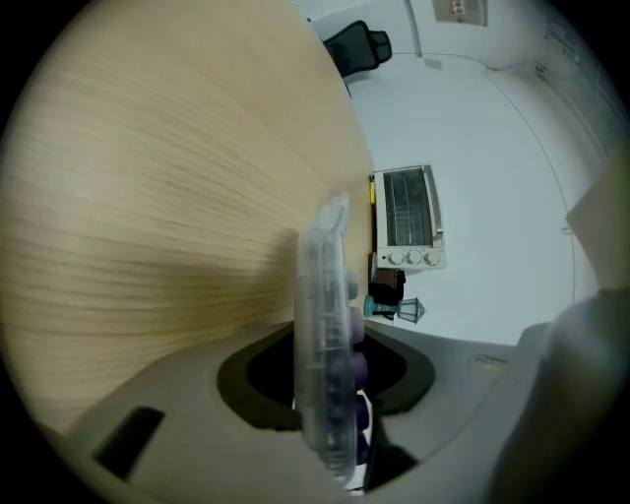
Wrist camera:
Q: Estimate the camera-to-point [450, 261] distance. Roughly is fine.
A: 60 cm.
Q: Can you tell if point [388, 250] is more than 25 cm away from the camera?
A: Yes.
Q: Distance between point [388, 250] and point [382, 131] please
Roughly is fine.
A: 95 cm.
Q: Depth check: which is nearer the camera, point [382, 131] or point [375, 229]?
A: Point [375, 229].
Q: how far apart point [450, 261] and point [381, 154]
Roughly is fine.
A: 78 cm.
